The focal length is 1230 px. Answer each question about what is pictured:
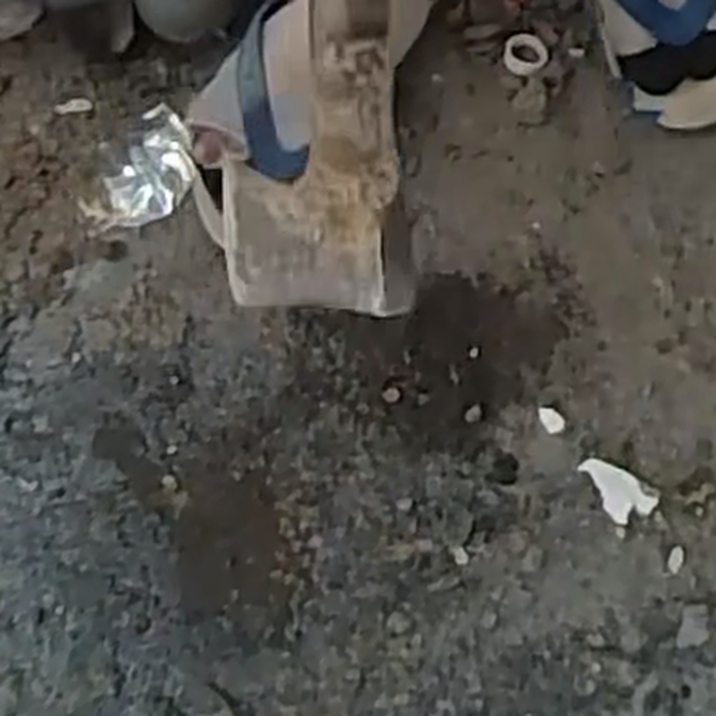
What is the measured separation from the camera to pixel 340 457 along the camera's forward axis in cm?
70.5

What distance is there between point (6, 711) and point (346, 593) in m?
0.193

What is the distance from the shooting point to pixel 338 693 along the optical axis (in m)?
0.665

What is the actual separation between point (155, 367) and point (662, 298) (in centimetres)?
30.1

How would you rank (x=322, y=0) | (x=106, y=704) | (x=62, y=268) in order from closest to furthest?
(x=322, y=0) → (x=106, y=704) → (x=62, y=268)

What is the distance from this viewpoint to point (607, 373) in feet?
2.330

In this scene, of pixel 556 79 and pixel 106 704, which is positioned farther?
pixel 556 79

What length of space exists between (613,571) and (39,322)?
36.2cm

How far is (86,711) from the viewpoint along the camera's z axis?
66.8 centimetres

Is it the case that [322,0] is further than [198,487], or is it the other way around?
[198,487]

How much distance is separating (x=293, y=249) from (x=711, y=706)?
0.416 m

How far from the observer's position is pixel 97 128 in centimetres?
76.4

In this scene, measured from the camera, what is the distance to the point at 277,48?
71.7cm

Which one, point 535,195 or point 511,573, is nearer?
point 511,573

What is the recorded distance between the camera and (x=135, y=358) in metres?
0.726

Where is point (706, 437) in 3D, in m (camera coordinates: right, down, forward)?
(0.197, 0.044, 0.696)

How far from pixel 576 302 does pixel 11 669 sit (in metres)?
0.380

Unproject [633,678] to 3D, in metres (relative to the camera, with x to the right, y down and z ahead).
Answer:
(0.146, 0.170, 0.659)

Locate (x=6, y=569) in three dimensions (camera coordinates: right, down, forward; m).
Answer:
(-0.196, 0.118, 0.692)

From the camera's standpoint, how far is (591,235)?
0.736 metres

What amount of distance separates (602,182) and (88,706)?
0.422m

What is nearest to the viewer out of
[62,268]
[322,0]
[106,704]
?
[322,0]

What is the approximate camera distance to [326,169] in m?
0.347
